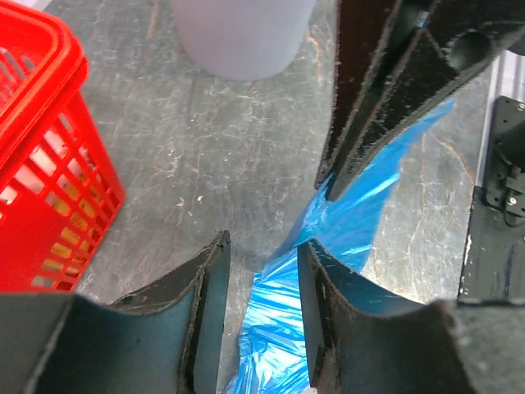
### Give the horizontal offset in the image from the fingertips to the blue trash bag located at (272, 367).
0.008m to the right

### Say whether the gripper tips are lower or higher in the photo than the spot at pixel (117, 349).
higher

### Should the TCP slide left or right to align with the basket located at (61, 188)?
left

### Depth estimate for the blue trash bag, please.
roughly 0.343m

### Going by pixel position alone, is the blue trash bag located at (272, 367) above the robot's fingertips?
no

